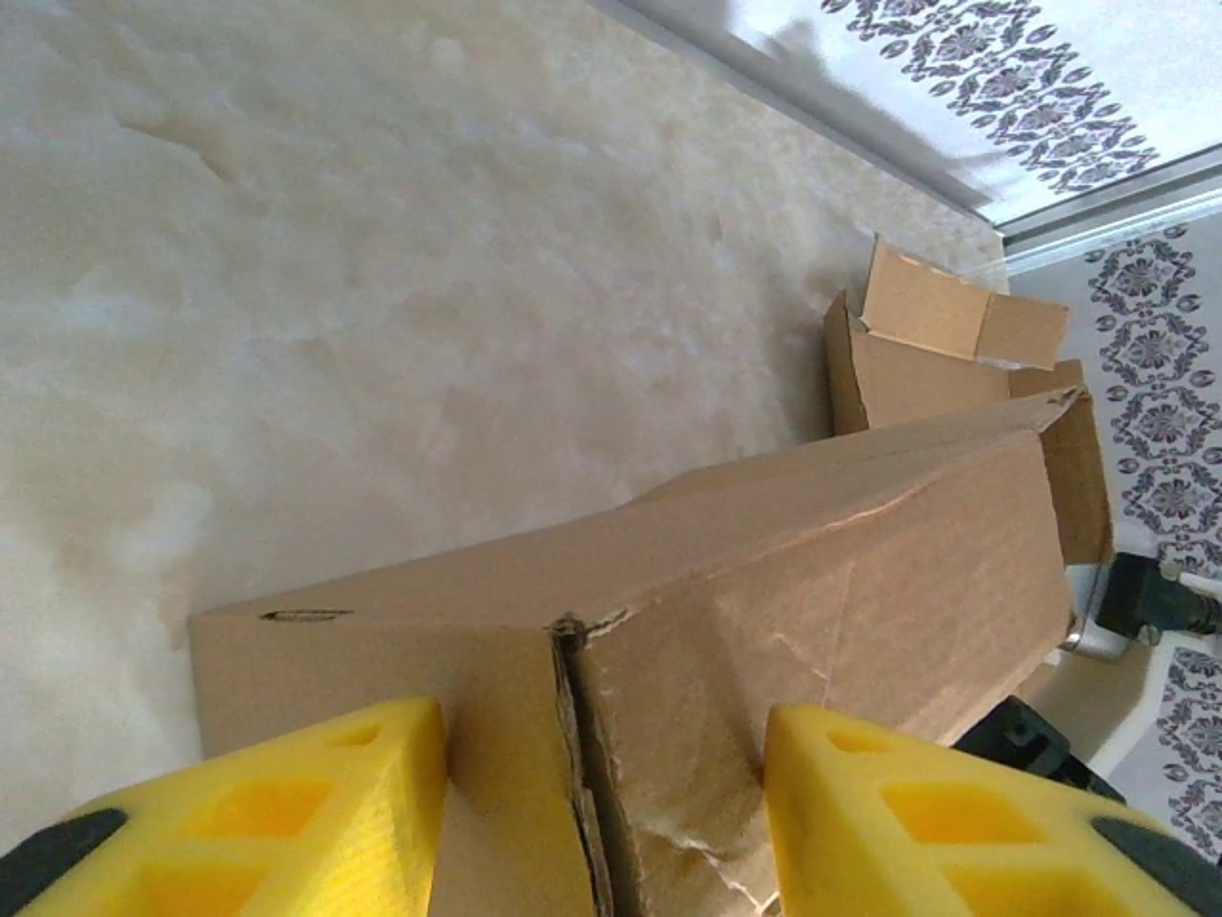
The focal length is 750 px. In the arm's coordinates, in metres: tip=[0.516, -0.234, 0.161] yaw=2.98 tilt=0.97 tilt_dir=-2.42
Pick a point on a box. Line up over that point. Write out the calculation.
Box: pixel (608, 654)
Spot straight below the gripper: (604, 739)
Offset right in the picture ≈ -0.009 m
Offset up in the picture ≈ 0.011 m
Picture right, in the arm's axes = (cos(yaw), sin(yaw)) = (cos(2.98), sin(2.98)) = (-0.987, 0.161)
Picture up, in the arm's axes = (-sin(yaw), cos(yaw)) = (-0.161, -0.987)
Move = offset right × picture right + offset up × picture up = -0.009 × (-0.987, 0.161) + 0.011 × (-0.161, -0.987) = (0.007, -0.012) m
Target = tip + move = (0.516, -0.234) + (0.007, -0.012) = (0.523, -0.246) m
Distance to move = √(0.007² + (-0.012)²) = 0.014 m
Lined up to begin with (within 0.02 m)? 0.014 < 0.02, so yes
